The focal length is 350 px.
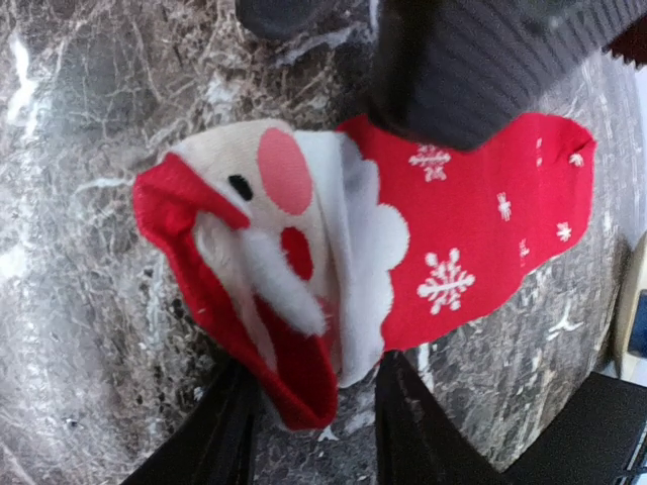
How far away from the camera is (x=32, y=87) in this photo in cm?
6.2

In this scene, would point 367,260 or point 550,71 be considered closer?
point 550,71

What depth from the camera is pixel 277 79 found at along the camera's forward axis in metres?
0.092

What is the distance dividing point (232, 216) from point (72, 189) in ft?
0.138

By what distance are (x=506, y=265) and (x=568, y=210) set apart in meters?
0.077

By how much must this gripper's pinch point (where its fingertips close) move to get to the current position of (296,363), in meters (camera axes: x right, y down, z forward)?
(-0.006, 0.003, 0.010)

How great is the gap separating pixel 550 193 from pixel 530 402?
137mm

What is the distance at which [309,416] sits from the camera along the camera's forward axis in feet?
0.307

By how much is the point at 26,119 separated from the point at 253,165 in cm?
6.2

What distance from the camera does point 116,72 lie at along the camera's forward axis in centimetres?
7.2

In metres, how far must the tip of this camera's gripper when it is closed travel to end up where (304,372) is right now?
0.013

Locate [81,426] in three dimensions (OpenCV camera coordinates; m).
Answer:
(-0.065, 0.052, 0.073)

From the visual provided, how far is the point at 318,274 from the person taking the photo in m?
0.092

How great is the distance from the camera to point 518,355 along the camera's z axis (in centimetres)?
16.4

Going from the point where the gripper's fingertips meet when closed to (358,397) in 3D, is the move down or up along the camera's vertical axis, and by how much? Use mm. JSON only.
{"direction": "down", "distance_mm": 25}

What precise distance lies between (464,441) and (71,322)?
9.1 cm

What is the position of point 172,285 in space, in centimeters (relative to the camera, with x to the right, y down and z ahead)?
(-3.6, 1.1, 8.4)

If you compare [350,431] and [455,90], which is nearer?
[455,90]

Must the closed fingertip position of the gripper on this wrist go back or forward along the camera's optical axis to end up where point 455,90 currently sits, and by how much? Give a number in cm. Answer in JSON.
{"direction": "back", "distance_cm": 4.9}

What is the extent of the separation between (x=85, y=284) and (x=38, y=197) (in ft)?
0.082

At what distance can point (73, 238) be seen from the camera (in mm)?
72

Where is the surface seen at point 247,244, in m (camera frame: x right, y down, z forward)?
(-0.016, 0.000, 0.084)

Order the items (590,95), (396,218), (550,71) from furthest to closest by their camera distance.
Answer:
(590,95) > (396,218) > (550,71)

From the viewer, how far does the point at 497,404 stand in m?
0.161

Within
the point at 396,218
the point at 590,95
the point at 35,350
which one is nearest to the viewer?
the point at 35,350

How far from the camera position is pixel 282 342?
9.0 centimetres
